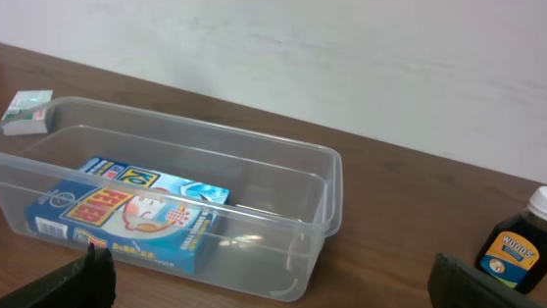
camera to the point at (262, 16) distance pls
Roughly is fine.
The point at (262, 16) is at a depth of 57 centimetres.
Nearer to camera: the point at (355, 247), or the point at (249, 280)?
From the camera's viewpoint, the closer of the point at (355, 247) and the point at (249, 280) is the point at (249, 280).
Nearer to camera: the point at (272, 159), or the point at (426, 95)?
When the point at (272, 159) and the point at (426, 95) are compared by distance to the camera, the closer is the point at (272, 159).
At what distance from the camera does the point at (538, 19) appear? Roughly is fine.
Measured from the camera, the point at (538, 19) is 44 centimetres away.
